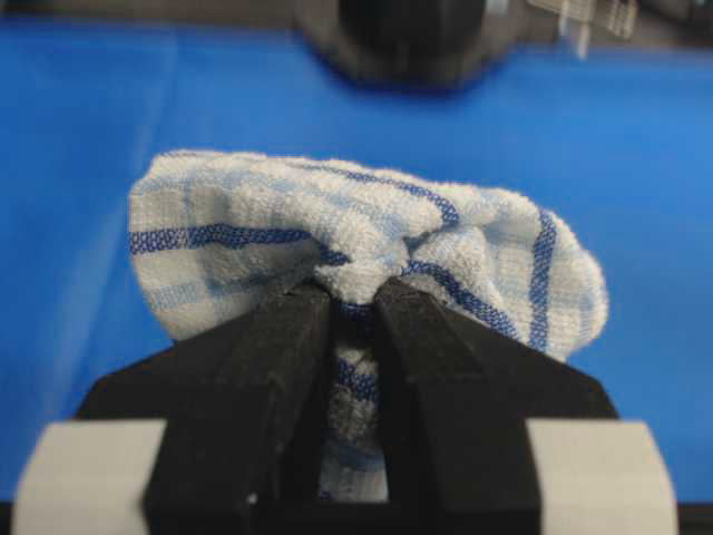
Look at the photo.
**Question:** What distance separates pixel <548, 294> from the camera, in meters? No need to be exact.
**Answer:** 0.14 meters

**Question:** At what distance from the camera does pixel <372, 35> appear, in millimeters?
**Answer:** 592 millimeters

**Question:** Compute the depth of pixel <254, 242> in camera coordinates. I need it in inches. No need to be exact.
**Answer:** 5 inches

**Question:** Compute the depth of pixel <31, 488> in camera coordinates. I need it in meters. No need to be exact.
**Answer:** 0.09 meters

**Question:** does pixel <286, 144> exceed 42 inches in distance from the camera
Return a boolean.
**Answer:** false

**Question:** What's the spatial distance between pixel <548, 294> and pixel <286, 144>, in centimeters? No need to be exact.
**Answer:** 42 centimeters

